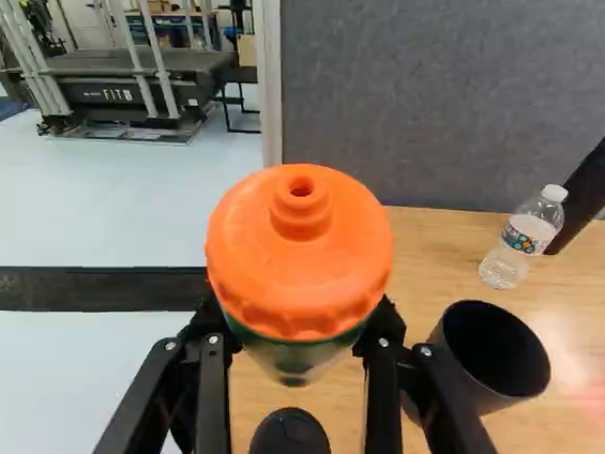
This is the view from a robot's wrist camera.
Does the cup at (x=495, y=352) or the spot at (x=80, y=300) sit farther from the camera? the spot at (x=80, y=300)
Could you estimate how far the spot at (x=132, y=404) is from the camera? 9 centimeters
How far from the cup at (x=495, y=352) is the spot at (x=132, y=418)? 32 centimeters
The spot at (x=561, y=319): less than 94 centimeters from camera? Reply YES or NO. YES
Quick sanity check: the spot at (x=359, y=8) more than 60 centimeters out from the camera? Reply YES or NO. NO
Please report the distance between the lens and the spot at (x=114, y=123). 287 centimeters
